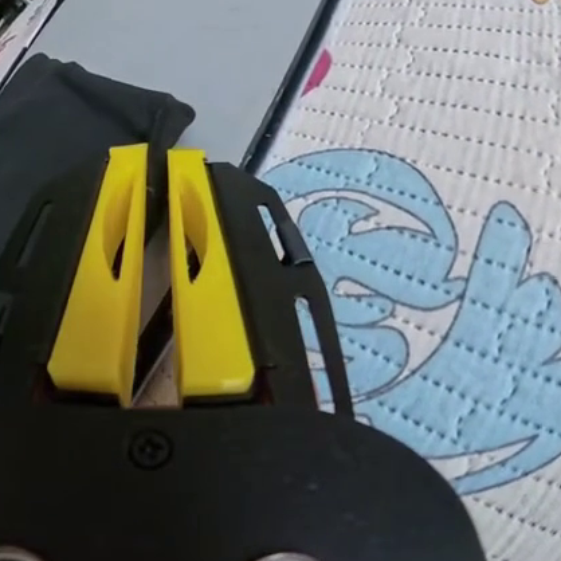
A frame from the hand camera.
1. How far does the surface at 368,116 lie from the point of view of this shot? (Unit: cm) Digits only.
18.6
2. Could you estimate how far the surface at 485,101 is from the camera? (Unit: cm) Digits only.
16.1
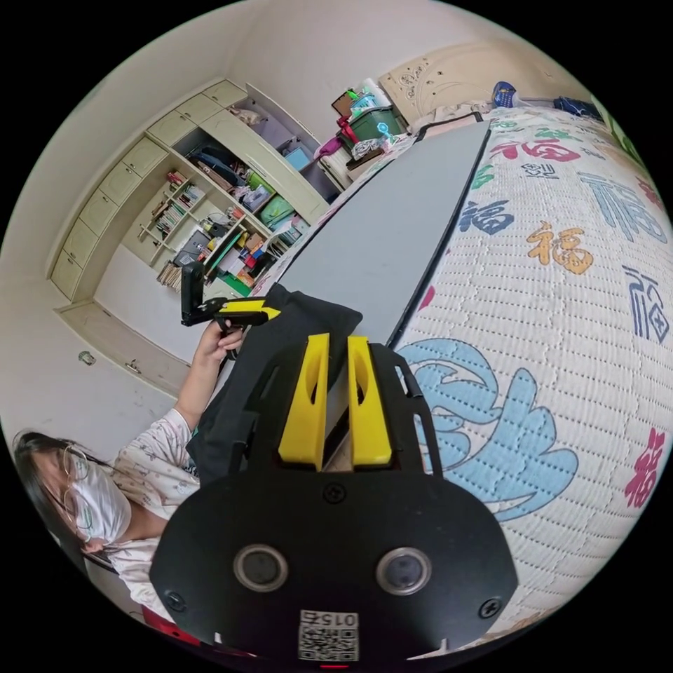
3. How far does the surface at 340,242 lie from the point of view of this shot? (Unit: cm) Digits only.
46.7
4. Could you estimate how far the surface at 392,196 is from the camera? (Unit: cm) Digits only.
43.0
